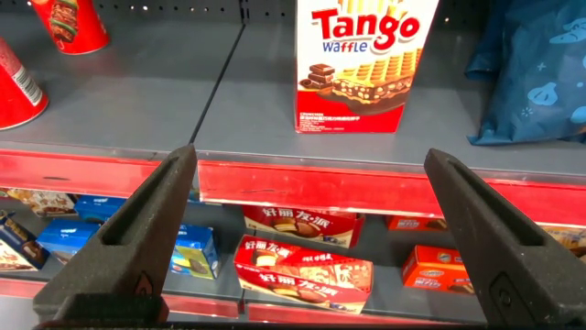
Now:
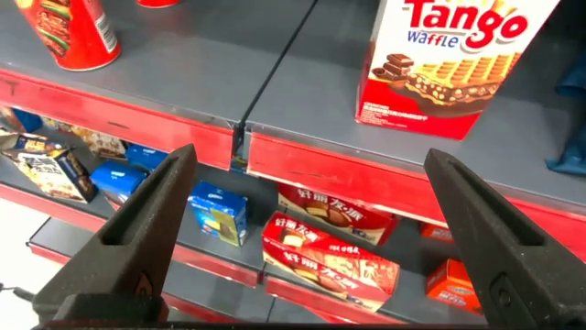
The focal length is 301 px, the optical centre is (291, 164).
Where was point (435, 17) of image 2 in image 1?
[342, 28]
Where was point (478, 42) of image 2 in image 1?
[384, 44]
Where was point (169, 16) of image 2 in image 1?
[97, 60]
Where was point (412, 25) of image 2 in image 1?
[324, 37]
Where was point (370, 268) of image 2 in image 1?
[345, 271]
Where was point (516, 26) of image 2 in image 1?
[411, 26]
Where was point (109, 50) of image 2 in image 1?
[34, 104]
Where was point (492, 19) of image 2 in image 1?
[390, 23]
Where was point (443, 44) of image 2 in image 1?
[355, 50]
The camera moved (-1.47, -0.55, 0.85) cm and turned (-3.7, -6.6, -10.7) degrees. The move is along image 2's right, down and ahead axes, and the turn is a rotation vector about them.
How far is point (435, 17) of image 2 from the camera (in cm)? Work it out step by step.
Match in image 1: (342, 28)
Lens distortion: small
Without the rotation = (342, 28) rotated by (3.7, 6.6, 10.7) degrees = (409, 15)
Disparity in x = 409 − 435 = -26 px
Pixels from centre = 409 − 291 = 118 px
Depth = (focal length × move right − pixels from centre × move ahead) / disparity = (301 × (-1.47) − 118 × 0.85) / (-26) = (-442.47 − 100.3) / (-26) = -542.77 / (-26) = 20.9 cm
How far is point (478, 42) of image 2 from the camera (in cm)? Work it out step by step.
Match in image 1: (384, 44)
Lens distortion: small
Without the rotation = (384, 44) rotated by (3.7, 6.6, 10.7) degrees = (451, 39)
Disparity in x = 451 − 478 = -27 px
Pixels from centre = 451 − 291 = 160 px
Depth = (focal length × move right − pixels from centre × move ahead) / disparity = (301 × (-1.47) − 160 × 0.85) / (-27) = (-442.47 − 136) / (-27) = -578.47 / (-27) = 21.4 cm
